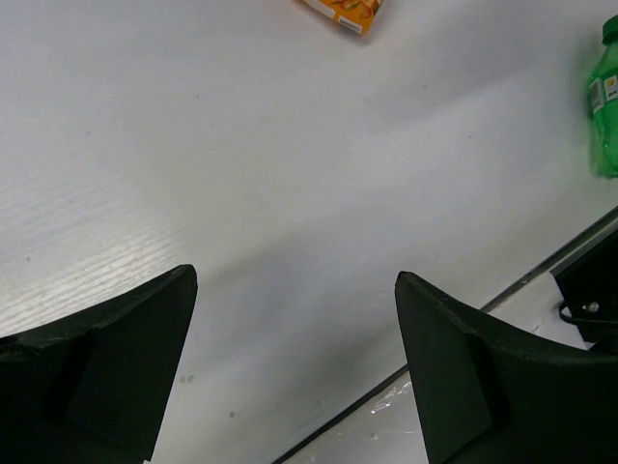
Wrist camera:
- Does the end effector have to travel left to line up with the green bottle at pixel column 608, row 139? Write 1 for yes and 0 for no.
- 0
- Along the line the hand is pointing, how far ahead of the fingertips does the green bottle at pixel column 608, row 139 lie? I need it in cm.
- About 22.9 cm.
